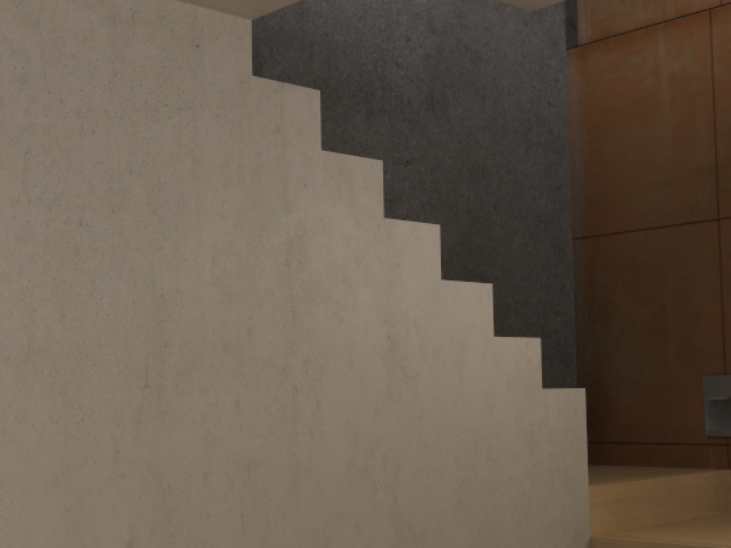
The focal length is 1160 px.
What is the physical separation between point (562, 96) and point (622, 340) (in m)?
1.22

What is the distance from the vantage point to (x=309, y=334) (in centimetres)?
338

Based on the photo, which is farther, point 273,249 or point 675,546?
point 675,546

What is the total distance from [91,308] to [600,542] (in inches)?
84.7

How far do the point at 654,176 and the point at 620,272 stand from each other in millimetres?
465

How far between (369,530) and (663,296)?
89.0 inches

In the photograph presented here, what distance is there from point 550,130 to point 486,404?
6.76 feet

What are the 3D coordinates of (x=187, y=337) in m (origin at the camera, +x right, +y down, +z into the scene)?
(-0.47, 0.17, 3.09)

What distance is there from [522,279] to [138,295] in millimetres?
2629

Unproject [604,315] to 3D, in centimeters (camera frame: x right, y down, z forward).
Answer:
(112, 19, 540)

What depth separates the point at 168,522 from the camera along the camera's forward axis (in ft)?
9.85

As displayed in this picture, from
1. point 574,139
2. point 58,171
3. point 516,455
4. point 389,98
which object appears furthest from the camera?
point 574,139

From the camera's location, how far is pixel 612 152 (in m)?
5.42

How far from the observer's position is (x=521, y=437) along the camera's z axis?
3.97 meters

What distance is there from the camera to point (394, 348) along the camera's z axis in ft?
11.8

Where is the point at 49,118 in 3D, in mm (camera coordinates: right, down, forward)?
(-770, -378, 2887)

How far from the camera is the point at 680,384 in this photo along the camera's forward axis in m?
5.08

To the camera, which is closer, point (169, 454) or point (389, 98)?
point (169, 454)

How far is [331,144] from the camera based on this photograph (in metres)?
4.58

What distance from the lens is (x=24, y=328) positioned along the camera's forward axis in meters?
2.79

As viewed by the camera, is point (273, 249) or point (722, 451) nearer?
point (273, 249)

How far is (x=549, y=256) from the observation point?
5435mm

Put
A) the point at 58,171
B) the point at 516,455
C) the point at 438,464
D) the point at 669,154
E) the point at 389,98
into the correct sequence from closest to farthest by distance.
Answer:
the point at 58,171
the point at 438,464
the point at 516,455
the point at 389,98
the point at 669,154
